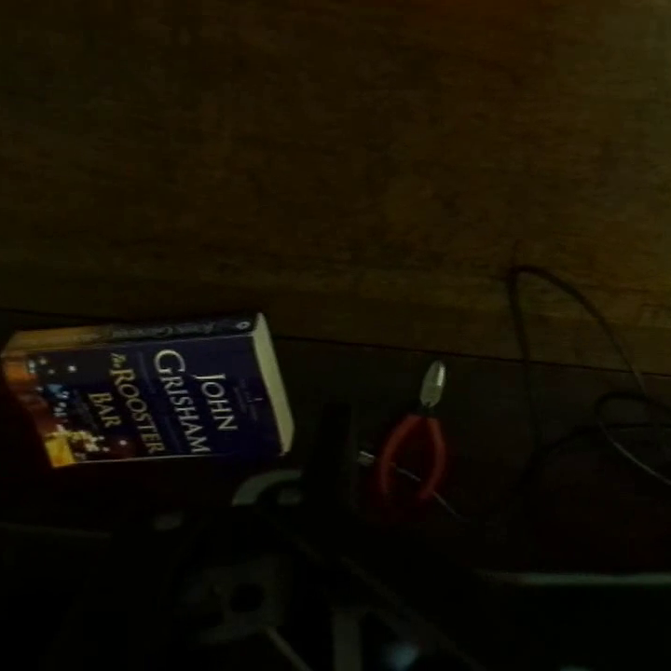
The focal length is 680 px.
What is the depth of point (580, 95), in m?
0.409
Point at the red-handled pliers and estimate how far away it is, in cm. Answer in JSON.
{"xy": [417, 417], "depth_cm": 52.7}
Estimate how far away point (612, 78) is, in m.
0.404
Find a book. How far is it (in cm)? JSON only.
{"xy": [131, 390], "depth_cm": 49.8}
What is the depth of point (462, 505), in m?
0.576
